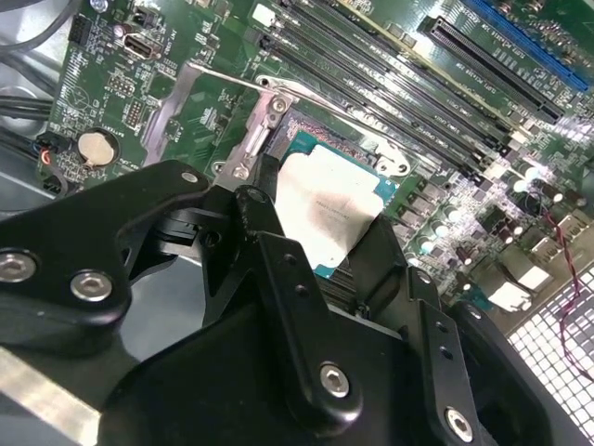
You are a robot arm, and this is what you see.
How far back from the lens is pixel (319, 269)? 6.3 inches.
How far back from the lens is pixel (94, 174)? 8.8 inches.
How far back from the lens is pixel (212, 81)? 7.8 inches.
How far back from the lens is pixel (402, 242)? 9.8 inches.
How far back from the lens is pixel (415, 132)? 8.3 inches.
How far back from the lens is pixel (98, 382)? 2.2 inches.
